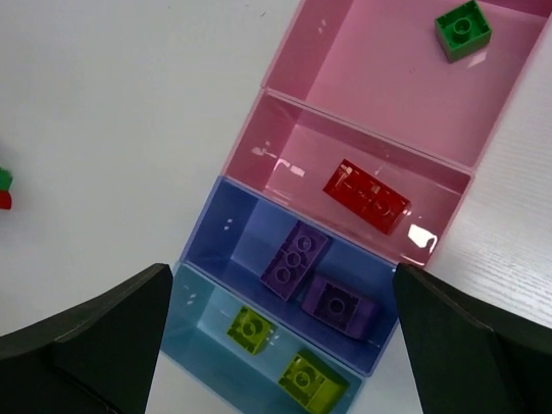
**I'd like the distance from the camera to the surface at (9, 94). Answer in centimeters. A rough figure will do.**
53

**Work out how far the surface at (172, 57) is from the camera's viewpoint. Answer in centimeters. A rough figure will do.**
44

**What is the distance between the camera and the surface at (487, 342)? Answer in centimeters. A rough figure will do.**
8

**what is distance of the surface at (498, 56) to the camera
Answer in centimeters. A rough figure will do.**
31

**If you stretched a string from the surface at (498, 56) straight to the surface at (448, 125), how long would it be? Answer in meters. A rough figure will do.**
0.07

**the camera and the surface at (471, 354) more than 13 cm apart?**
no

